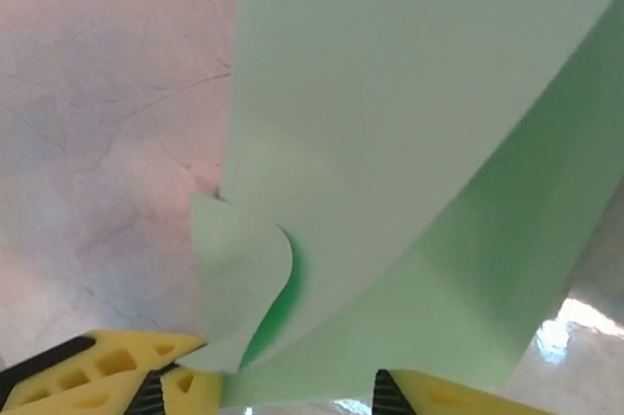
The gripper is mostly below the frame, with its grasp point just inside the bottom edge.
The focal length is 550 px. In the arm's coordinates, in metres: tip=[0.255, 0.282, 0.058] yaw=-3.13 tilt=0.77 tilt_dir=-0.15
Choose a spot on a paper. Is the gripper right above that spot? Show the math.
Paper: at (456, 310)
Where the gripper would land: (414, 289)
Gap right in the picture ≈ 0.010 m
Gap up in the picture ≈ -0.001 m
Picture right, in the arm's axes = (cos(yaw), sin(yaw)) = (cos(-3.13), sin(-3.13)) = (-1.000, -0.012)
Picture up, in the arm's axes = (-sin(yaw), cos(yaw)) = (0.012, -1.000)
Move = gap right × picture right + gap up × picture up = 0.010 × (-1.000, -0.012) + (-0.001) × (0.012, -1.000) = (-0.010, 0.001) m
New position = tip + move = (0.255, 0.282) + (-0.010, 0.001) = (0.245, 0.283) m
Distance to move = √((-0.010)² + 0.001²) = 0.010 m
Lined up (within 0.02 m)? 0.010 < 0.02, so yes
